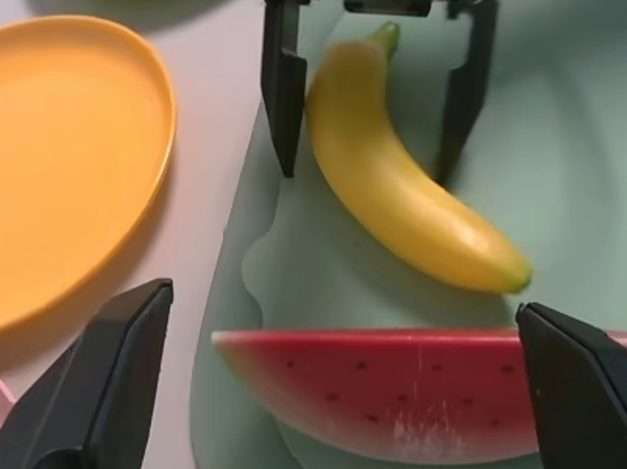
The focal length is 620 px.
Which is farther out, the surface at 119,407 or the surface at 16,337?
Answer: The surface at 16,337
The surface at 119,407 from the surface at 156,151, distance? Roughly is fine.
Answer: 21 cm
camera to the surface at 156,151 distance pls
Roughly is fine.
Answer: 29 cm
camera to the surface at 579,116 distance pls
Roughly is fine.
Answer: 26 cm
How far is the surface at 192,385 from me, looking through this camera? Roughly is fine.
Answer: 23 cm
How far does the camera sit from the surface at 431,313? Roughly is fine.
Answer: 23 cm
